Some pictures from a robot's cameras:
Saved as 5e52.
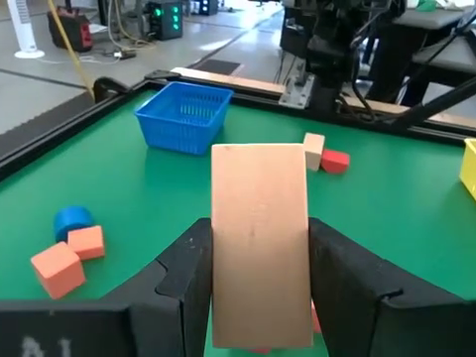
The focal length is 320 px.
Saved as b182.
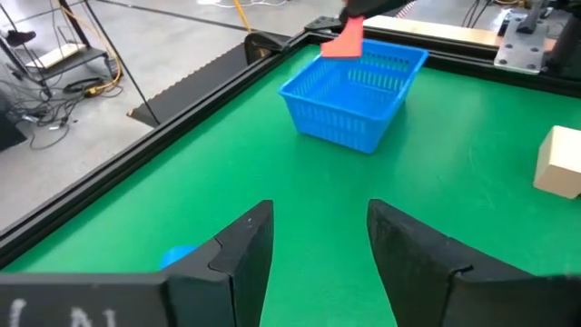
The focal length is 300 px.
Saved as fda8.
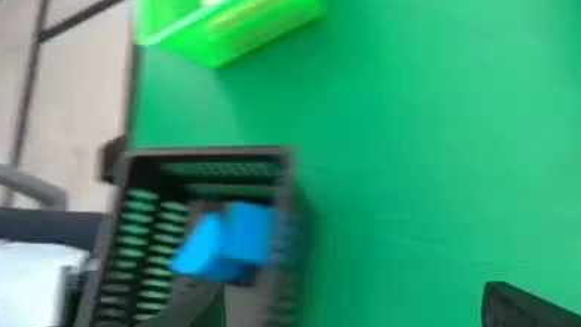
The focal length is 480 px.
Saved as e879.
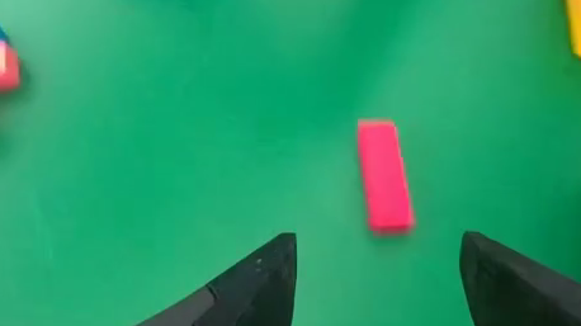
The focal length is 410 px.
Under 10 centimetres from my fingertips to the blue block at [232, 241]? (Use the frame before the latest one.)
No

